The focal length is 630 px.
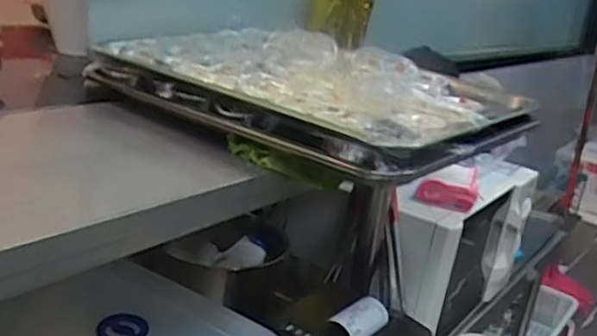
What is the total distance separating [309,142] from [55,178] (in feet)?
1.336

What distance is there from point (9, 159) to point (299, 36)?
1.450 ft

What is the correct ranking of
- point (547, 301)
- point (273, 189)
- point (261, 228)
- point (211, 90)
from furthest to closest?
1. point (547, 301)
2. point (261, 228)
3. point (211, 90)
4. point (273, 189)

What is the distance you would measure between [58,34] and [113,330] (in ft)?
1.991

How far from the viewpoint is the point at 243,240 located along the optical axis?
0.980 metres

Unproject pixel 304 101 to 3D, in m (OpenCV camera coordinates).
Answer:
(0.007, -0.070, 0.663)

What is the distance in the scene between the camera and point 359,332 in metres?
0.720

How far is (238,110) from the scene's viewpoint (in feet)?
2.216

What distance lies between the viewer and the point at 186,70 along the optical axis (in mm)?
769

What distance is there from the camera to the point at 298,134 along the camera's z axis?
64.2cm

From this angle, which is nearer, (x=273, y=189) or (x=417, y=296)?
(x=273, y=189)

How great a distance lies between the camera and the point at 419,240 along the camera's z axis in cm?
94.6

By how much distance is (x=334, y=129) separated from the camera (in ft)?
1.925

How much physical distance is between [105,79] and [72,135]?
8.3cm

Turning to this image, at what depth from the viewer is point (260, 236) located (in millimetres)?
1003

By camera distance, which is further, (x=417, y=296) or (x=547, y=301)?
(x=547, y=301)

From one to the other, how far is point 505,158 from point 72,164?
0.723m

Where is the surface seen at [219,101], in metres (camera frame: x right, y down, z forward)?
(-0.086, -0.073, 0.692)

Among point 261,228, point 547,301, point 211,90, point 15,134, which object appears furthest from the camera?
point 547,301

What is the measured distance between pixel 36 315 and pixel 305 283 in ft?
1.560

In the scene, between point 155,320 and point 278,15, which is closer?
point 155,320

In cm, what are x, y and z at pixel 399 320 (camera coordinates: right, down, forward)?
(12.2, 18.4, 76.4)

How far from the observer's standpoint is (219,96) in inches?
27.15
